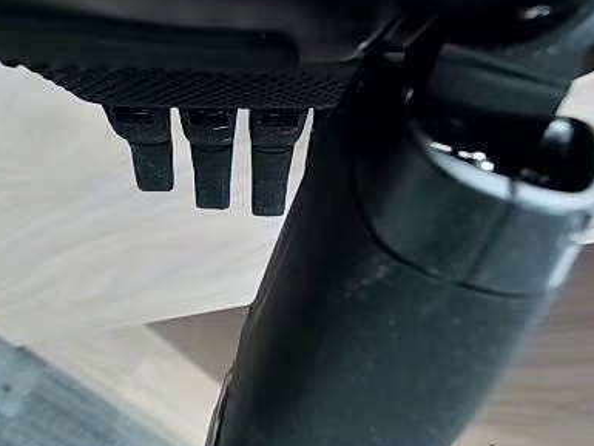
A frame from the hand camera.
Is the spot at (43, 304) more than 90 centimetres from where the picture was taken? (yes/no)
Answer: No
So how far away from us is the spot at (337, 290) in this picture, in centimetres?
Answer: 5.9 centimetres
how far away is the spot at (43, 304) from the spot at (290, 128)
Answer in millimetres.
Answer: 476 millimetres
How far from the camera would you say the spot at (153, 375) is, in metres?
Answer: 0.685 metres
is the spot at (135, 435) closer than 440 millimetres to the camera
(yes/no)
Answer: No
